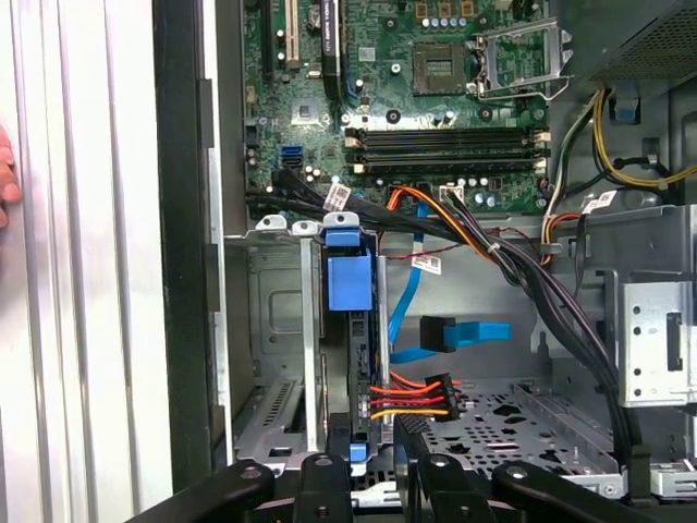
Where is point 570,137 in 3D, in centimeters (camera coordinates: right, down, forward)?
(17.9, -10.4, 34.4)

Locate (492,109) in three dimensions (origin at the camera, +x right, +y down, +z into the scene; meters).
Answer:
(0.119, -0.129, 0.351)

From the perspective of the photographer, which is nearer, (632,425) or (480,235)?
(632,425)

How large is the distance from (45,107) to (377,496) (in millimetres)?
410

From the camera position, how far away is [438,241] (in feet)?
1.216

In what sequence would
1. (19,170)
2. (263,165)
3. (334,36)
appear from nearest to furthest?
(334,36)
(263,165)
(19,170)

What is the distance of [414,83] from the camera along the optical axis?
0.349 meters

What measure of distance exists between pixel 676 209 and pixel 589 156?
16.0 centimetres

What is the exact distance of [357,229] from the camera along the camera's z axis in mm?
213

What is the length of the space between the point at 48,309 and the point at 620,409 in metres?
0.437

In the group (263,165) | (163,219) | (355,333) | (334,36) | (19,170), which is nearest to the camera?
(163,219)

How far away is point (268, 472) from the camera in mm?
107

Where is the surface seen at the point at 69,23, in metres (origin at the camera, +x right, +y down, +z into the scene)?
(-0.241, -0.213, 0.371)

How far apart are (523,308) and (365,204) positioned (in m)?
0.183

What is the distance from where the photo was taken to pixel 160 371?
1.235 ft

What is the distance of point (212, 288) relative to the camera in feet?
0.660

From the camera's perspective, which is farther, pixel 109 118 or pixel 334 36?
pixel 109 118

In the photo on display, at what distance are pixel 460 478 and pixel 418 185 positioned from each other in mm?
253

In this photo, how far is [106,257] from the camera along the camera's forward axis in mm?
374

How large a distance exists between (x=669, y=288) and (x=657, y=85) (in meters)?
0.220

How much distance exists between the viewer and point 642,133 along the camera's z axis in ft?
1.186

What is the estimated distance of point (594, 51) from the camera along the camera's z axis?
29.5 centimetres

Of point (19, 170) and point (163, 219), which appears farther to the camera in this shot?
point (19, 170)
